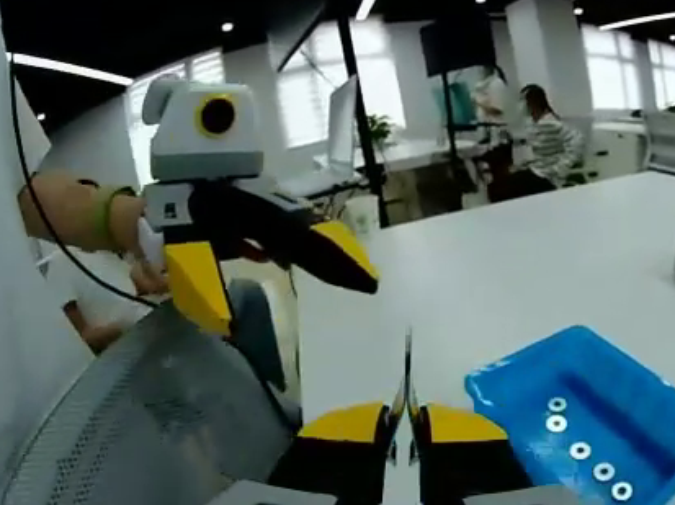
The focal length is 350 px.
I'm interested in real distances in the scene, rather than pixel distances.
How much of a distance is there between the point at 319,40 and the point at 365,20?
630mm

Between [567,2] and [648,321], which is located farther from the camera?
[567,2]

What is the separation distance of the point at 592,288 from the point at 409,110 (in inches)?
160.25

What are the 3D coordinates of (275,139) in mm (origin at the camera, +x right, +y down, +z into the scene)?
(-786, -1344, 3999)

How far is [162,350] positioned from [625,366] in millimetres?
347

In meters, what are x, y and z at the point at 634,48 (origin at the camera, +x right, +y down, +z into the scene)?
(4.608, -3.328, 3.232)

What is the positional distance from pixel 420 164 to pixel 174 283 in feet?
6.771

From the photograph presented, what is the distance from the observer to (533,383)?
0.239 m

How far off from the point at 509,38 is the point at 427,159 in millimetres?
3163

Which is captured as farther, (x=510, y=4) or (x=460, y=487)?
(x=510, y=4)

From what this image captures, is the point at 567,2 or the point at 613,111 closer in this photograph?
the point at 567,2

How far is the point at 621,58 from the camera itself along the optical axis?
3306 mm

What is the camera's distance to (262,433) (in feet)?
0.841

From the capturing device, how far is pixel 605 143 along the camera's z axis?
1.939 meters

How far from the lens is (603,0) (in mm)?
2506

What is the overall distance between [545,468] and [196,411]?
233 mm

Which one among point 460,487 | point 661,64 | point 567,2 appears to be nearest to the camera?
point 460,487

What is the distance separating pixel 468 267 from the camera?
1.650 feet

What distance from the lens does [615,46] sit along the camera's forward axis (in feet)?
10.688

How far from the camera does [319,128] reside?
3978 mm

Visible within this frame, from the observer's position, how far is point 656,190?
607 mm

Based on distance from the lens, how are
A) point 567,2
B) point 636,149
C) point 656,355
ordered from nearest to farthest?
point 656,355 → point 636,149 → point 567,2

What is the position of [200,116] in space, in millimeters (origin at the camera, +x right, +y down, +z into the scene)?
(-86, -79, 186)
